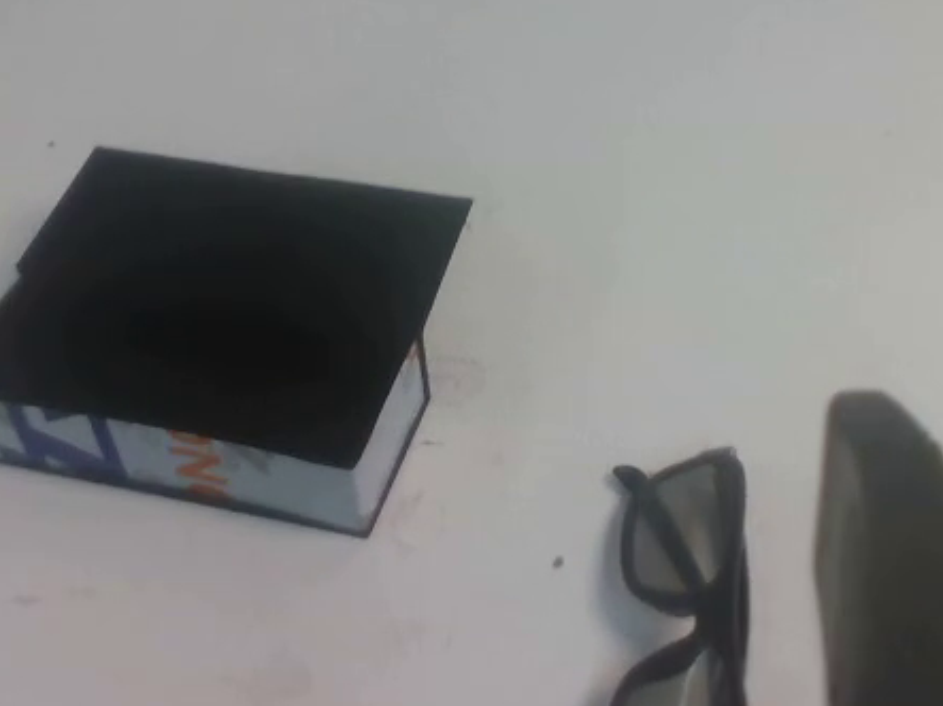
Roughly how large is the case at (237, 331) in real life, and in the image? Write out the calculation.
Physical span: about 16.3 cm
Opposite edges: (12, 285), (427, 370)
Span in pixels = sqrt((427 - 12)^2 + (370 - 285)^2) = 424 px
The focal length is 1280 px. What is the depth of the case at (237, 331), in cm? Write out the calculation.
Distance from the camera = focal length * physical span / span in pixels = 1280 * 16.3 / 424 = 49.2 cm
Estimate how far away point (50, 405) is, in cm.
44.9
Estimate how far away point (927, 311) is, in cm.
52.4
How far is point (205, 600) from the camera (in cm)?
43.3
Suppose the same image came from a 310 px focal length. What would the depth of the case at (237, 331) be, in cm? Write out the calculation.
Distance from the camera = focal length * physical span / span in pixels = 310 * 16.3 / 424 = 11.9 cm
